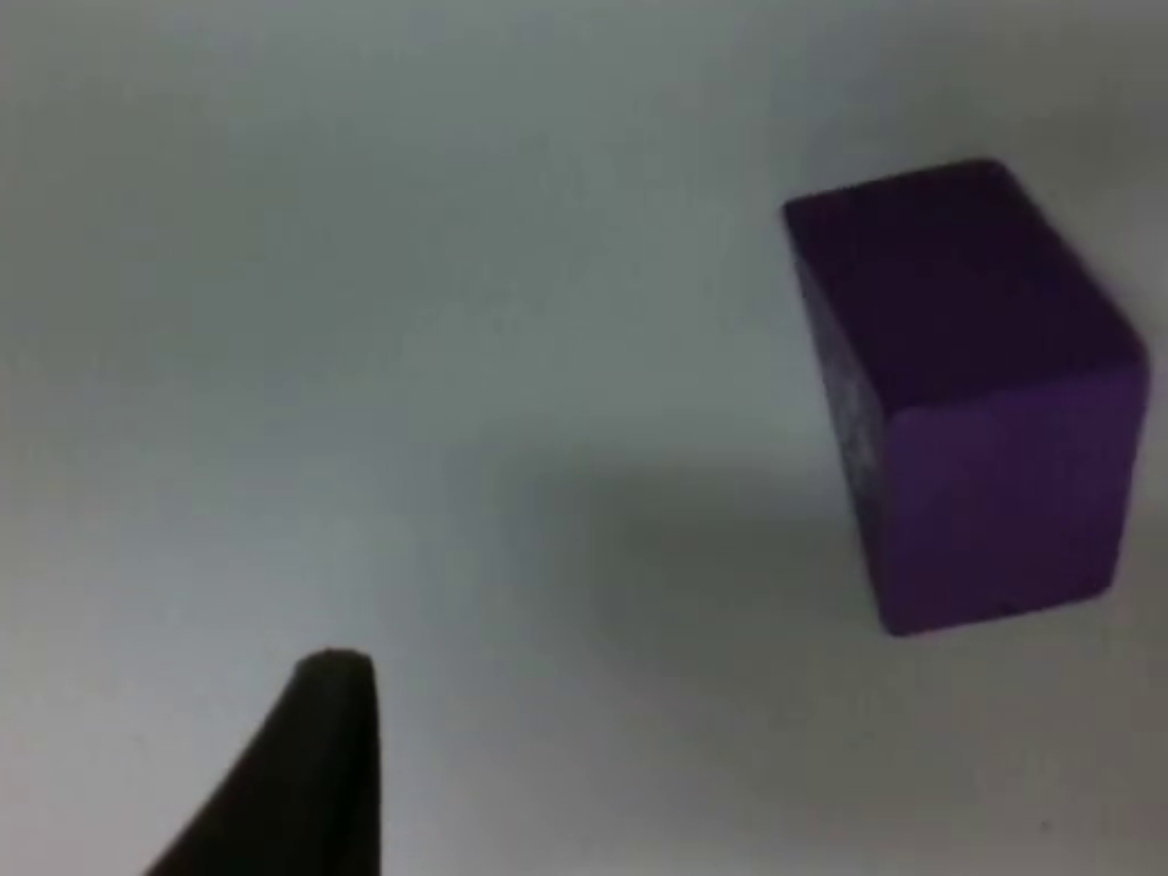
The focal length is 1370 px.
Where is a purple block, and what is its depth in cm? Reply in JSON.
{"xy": [970, 391], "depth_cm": 15.0}
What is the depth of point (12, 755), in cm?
18.7
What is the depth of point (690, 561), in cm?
18.3
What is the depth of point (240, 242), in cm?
18.5
